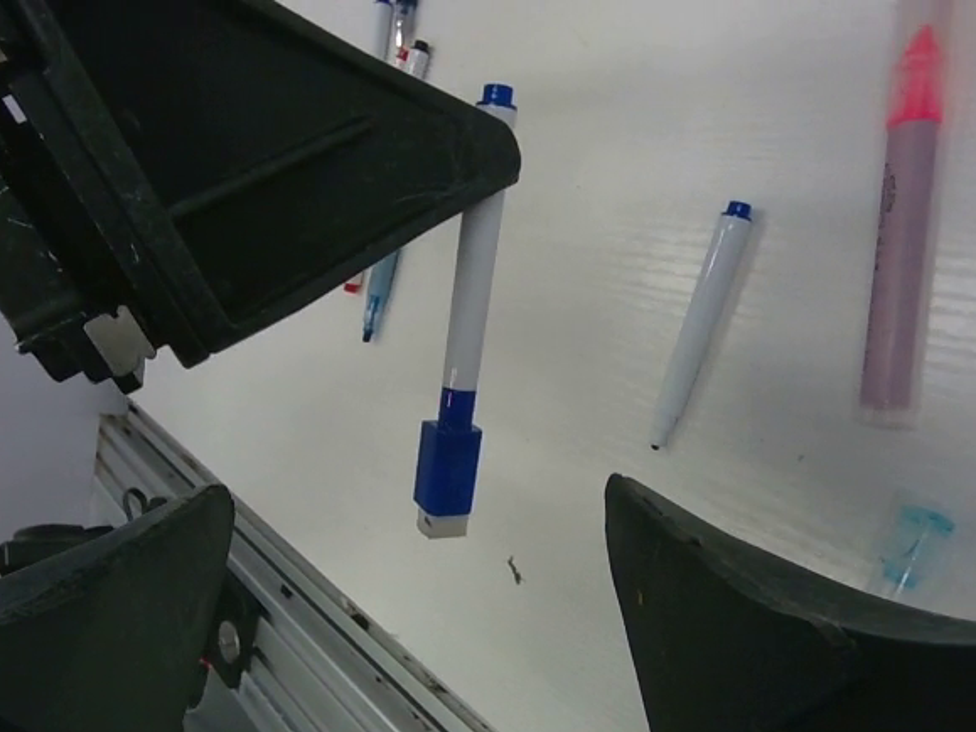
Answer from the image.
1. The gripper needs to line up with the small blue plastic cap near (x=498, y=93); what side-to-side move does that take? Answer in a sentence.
Centering the tool tip on the small blue plastic cap near (x=498, y=93) calls for a sideways translation of 0.019 m to the right.
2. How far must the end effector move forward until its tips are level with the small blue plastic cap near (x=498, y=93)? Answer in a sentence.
Only counting the approach direction, the small blue plastic cap near (x=498, y=93) is forward of the fingertip plane by 0.068 m.
